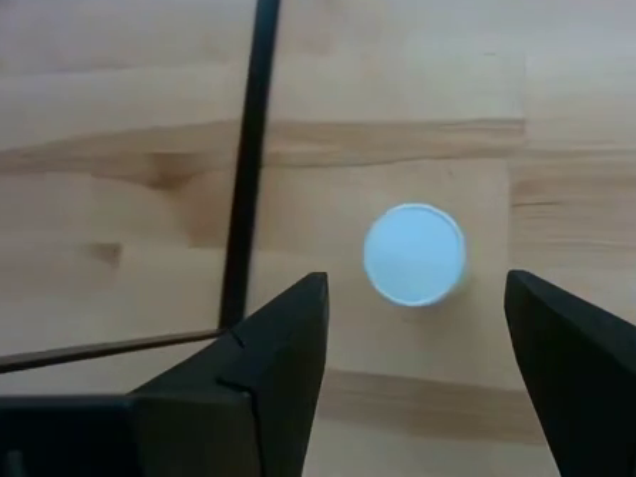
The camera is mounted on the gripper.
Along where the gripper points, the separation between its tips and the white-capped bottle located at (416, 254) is 1.2 centimetres.
